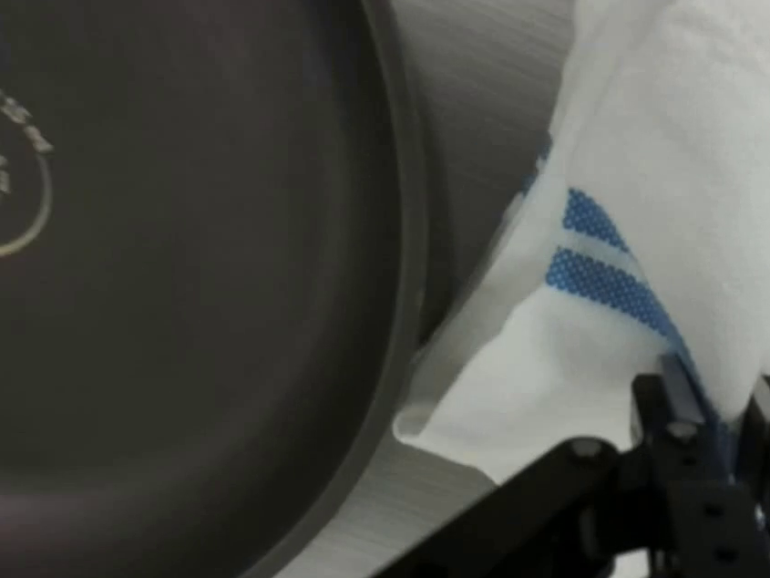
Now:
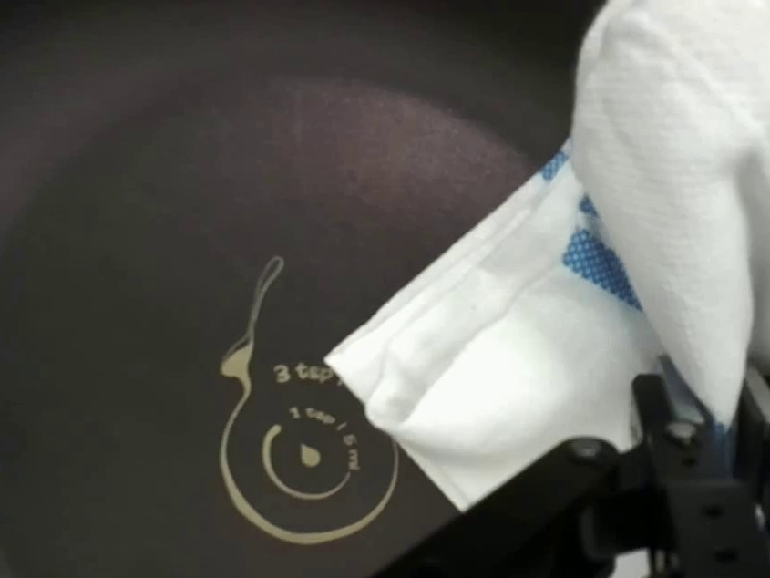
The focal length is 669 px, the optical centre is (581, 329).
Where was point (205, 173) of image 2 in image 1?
out of view
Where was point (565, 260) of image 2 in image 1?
moved
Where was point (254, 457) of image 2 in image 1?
out of view
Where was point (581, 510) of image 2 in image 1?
on the gripper
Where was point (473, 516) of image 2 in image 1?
on the gripper
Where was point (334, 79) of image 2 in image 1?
out of view
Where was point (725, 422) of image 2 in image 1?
moved
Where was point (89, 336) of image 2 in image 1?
out of view
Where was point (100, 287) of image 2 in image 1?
out of view
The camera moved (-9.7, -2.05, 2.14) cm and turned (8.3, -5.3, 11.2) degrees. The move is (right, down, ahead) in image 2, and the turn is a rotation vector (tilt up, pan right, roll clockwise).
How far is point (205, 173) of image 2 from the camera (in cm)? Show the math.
Same point in image 1: out of view, so can't triangulate
Depth by eye ≈ 20.6 cm
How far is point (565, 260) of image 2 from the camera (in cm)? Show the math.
Same point in image 1: it moved, so can't triangulate
Depth by eye ≈ 16.9 cm
